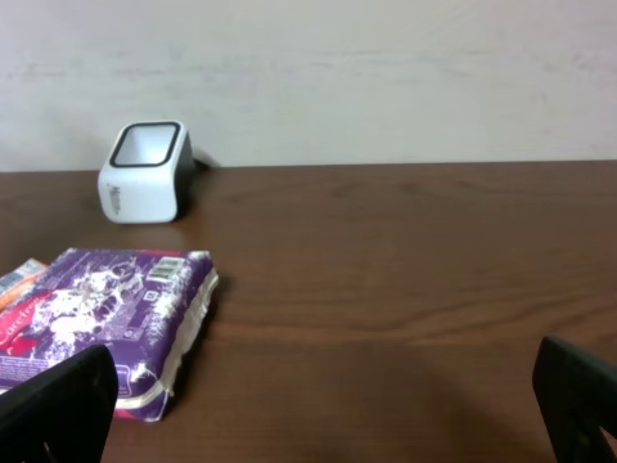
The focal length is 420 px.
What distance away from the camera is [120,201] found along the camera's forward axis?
0.468m

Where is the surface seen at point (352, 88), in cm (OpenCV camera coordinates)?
(5.8, -18.7, 54.3)

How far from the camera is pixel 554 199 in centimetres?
48.5

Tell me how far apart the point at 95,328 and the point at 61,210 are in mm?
336

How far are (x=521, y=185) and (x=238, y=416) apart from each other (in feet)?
1.436

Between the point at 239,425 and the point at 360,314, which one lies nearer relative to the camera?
the point at 239,425

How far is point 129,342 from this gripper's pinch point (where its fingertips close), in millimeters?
196

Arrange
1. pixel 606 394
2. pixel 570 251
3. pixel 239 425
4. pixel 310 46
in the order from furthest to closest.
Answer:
1. pixel 310 46
2. pixel 570 251
3. pixel 239 425
4. pixel 606 394

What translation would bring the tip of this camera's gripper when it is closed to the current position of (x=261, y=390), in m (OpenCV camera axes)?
(-0.034, 0.074, 0.191)

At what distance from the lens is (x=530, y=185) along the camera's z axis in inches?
20.35

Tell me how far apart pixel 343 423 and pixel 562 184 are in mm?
432

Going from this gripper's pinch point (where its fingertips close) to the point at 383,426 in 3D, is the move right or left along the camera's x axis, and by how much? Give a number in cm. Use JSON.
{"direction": "right", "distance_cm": 4.5}

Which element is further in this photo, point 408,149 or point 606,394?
point 408,149

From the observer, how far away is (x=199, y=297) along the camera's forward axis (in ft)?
1.038

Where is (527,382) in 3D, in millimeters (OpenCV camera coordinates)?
(148, 102, 276)

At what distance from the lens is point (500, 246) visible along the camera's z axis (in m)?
0.410

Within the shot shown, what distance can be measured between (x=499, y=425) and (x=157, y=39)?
0.548 metres

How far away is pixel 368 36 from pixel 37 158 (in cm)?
51.0

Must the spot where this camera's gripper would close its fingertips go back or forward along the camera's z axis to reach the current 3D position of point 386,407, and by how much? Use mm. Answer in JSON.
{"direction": "forward", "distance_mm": 173}

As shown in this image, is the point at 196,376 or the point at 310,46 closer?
the point at 196,376

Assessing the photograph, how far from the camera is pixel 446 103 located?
54.6 centimetres

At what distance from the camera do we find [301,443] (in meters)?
0.252

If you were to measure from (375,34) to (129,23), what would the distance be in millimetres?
306

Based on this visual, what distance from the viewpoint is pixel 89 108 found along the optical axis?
0.581 metres

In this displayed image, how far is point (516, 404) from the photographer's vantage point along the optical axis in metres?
0.263

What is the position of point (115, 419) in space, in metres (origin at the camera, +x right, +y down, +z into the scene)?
(-0.126, 0.123, 0.273)

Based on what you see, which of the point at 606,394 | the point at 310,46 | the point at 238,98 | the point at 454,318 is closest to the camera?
the point at 606,394
